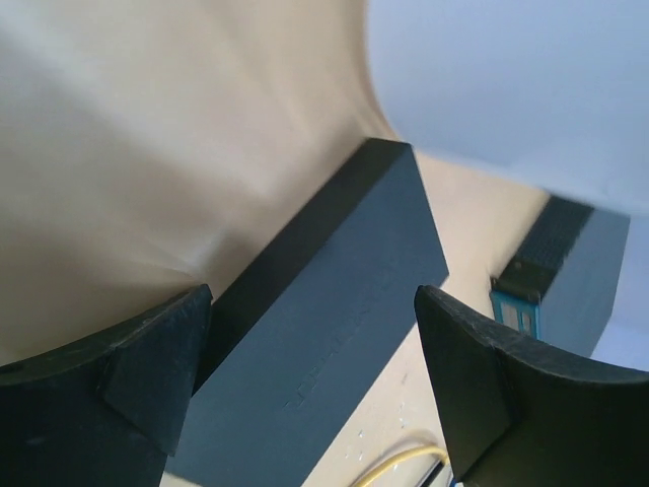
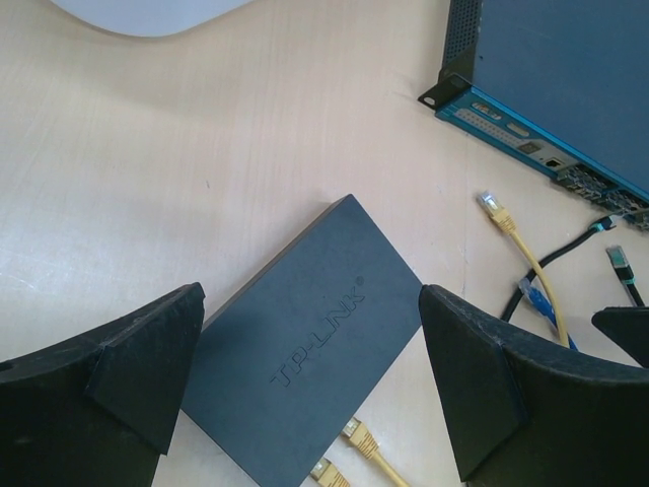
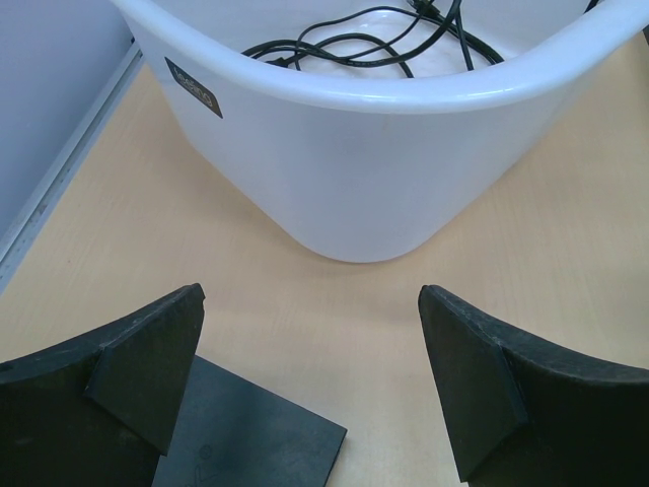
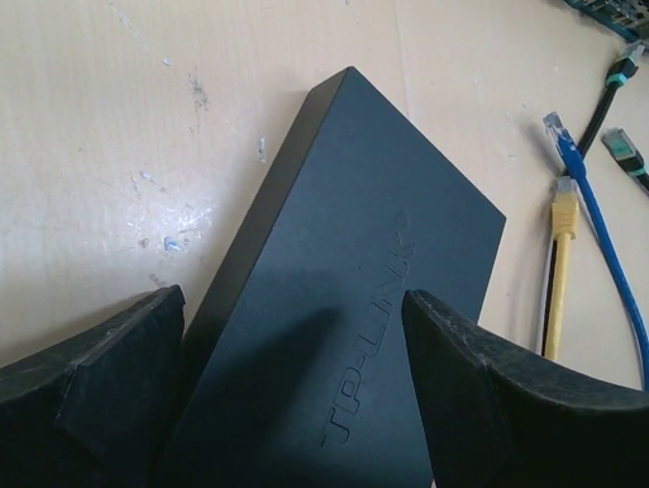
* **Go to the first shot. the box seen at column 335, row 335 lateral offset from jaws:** right 0.9 centimetres
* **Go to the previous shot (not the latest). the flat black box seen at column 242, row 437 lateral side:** left
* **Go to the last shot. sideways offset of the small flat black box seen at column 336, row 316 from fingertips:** right 1.3 centimetres
